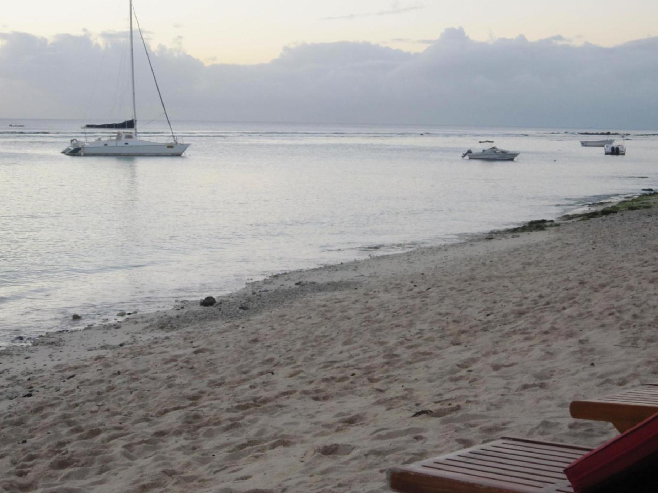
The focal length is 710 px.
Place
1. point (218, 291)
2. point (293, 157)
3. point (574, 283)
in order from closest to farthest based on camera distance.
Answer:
point (574, 283)
point (218, 291)
point (293, 157)

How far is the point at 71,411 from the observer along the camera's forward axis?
6043mm

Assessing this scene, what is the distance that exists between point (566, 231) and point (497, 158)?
49.2 metres

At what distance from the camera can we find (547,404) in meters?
4.81

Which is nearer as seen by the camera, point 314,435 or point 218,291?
point 314,435

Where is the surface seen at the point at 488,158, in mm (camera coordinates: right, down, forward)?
(14825, -8184, 65310)

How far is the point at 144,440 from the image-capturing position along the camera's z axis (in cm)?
520

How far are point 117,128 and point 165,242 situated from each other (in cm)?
4945

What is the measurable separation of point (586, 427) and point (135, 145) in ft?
205

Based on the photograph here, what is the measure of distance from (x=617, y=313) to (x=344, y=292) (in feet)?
15.6

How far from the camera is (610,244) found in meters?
13.1

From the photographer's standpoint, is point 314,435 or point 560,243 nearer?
point 314,435

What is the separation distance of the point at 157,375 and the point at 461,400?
3.20m

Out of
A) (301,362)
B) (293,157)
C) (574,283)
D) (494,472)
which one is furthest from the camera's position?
(293,157)

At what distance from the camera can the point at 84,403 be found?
6261mm

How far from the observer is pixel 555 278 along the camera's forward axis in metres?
9.74

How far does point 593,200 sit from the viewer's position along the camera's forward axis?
3116 cm

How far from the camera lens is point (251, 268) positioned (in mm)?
15829

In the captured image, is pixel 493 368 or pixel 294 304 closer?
pixel 493 368

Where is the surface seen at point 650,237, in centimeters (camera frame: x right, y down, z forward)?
(616, -18, 1349)

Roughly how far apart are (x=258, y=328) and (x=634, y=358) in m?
4.66

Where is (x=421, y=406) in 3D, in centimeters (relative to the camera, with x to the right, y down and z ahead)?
(67, 117, 512)

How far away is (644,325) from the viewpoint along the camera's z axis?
6.54 m
